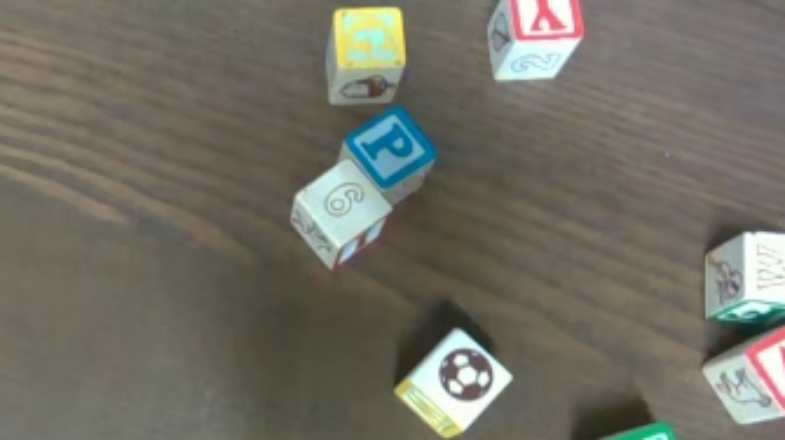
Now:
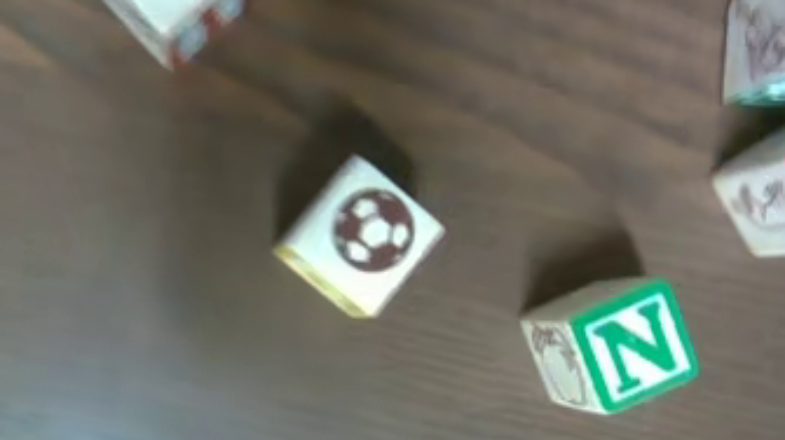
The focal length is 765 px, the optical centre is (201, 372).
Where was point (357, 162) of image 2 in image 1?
[457, 331]
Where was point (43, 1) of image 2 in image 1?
[253, 222]
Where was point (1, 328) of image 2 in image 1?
[201, 424]
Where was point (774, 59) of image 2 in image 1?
[732, 292]
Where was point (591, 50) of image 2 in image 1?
[612, 279]
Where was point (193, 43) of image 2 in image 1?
[348, 253]
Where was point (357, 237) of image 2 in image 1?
[455, 377]
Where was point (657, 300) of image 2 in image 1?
[661, 437]
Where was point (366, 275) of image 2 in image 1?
[460, 403]
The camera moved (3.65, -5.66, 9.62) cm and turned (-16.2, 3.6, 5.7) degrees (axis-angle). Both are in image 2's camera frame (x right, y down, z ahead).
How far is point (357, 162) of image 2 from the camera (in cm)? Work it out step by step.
In image 1: (457, 331)
Lens distortion: small
With the camera's turn undone = (457, 331) rotated by (16.2, -3.6, -5.7) degrees = (402, 83)
Parallax in y = 83 - 162 = -79 px
Pixels from centre = 83 - 372 = -289 px
Depth = (focal length * move down - pixels from centre * move ahead) / parallax = (765 * (-5.66) - (-289) * 9.62) / (-79) = (-4329.9 - (-2780.18)) / (-79) = -1549.72 / (-79) = 19.6 cm
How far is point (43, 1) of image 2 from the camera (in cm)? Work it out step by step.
In image 1: (253, 222)
Lens distortion: small
With the camera's turn undone = (253, 222) rotated by (16.2, -3.6, -5.7) degrees = (179, -25)
Parallax in x = 179 - 43 = 136 px
Pixels from centre = 179 - 201 = -22 px
Depth = (focal length * move right - pixels from centre * move ahead) / parallax = (765 * 3.65 - (-22) * 9.62) / 136 = (2792.25 - (-211.64)) / 136 = 3003.89 / 136 = 22.1 cm
